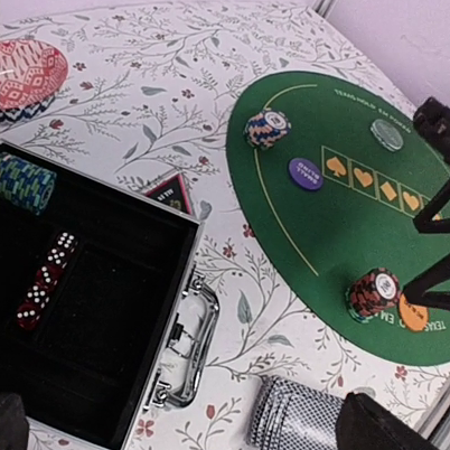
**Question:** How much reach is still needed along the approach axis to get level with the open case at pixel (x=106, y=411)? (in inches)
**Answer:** 3.9 in

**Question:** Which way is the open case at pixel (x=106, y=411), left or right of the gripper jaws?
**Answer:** left

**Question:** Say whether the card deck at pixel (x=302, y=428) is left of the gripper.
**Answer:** no

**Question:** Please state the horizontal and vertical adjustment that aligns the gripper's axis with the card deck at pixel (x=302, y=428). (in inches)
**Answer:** right by 3.7 in, then down by 6.7 in

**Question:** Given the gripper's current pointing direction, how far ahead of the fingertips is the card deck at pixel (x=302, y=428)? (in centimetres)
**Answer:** 10.7 cm

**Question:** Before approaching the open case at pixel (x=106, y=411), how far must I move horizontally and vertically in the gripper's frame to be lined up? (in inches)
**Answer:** left by 2.1 in, then down by 5.2 in

